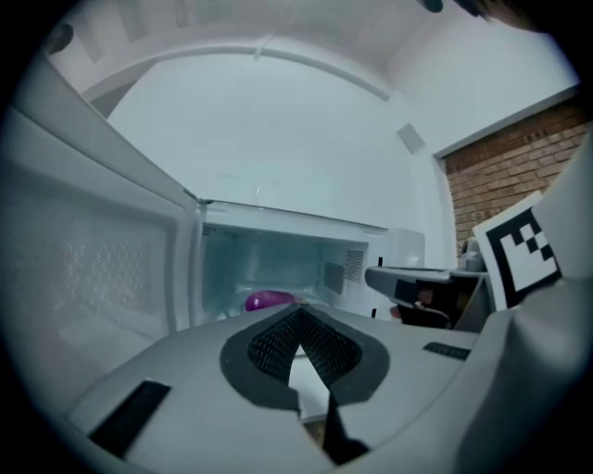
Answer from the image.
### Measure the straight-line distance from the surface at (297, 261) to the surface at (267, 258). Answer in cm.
10.4 cm.

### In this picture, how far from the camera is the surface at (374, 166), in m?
0.711 m.

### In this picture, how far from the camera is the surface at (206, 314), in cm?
18.9 cm.

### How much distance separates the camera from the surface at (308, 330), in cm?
9.2 cm.

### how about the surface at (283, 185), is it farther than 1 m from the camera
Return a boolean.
False

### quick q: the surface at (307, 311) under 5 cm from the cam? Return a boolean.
False

